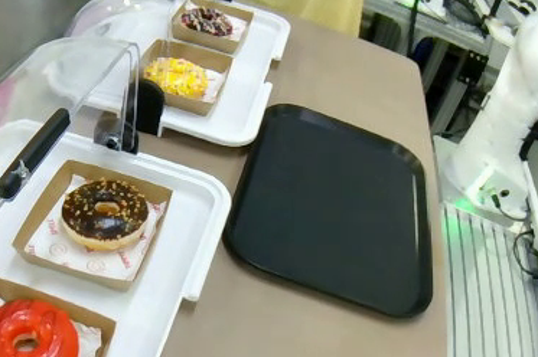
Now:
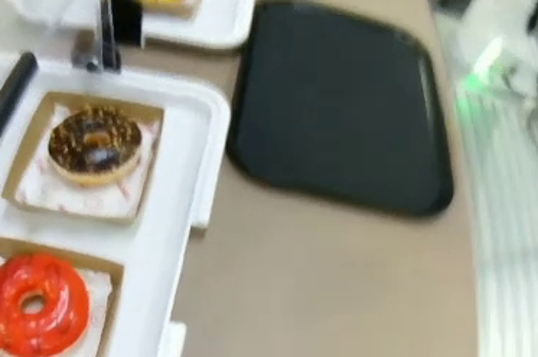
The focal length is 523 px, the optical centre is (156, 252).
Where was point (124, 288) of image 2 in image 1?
[113, 345]
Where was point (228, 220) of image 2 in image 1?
[218, 299]
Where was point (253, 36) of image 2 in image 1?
[260, 138]
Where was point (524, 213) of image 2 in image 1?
[501, 328]
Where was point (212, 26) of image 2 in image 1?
[225, 124]
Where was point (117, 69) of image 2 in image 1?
[134, 150]
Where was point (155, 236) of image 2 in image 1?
[147, 304]
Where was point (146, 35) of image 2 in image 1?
[164, 124]
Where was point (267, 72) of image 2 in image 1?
[270, 172]
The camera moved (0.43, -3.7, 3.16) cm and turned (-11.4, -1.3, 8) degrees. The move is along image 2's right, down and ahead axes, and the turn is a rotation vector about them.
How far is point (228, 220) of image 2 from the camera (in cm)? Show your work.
Match in image 1: (218, 299)
Lens distortion: small
Without the rotation = (218, 299) rotated by (11.4, 1.3, -8) degrees = (229, 185)
Shift in y = 185 − 220 = -35 px
Pixels from centre = 185 − 252 = -67 px
Depth = (focal length × move down − pixels from centre × move ahead) ÷ shift = (523 × (-3.7) − (-67) × 3.16) ÷ (-35) = (-1935.1 − (-211.72)) ÷ (-35) = -1723.38 ÷ (-35) = 49.2 cm
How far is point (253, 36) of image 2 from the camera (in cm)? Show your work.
Match in image 1: (260, 138)
Lens distortion: too large to triangulate
Depth by eye ≈ 63.7 cm
